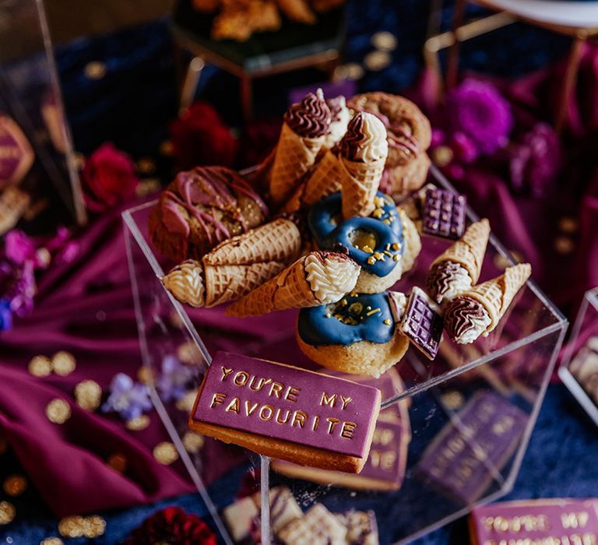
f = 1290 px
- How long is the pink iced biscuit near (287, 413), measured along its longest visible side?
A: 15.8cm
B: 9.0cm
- B
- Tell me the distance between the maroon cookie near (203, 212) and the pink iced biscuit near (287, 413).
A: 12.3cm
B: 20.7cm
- A
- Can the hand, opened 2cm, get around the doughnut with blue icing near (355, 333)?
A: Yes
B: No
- B
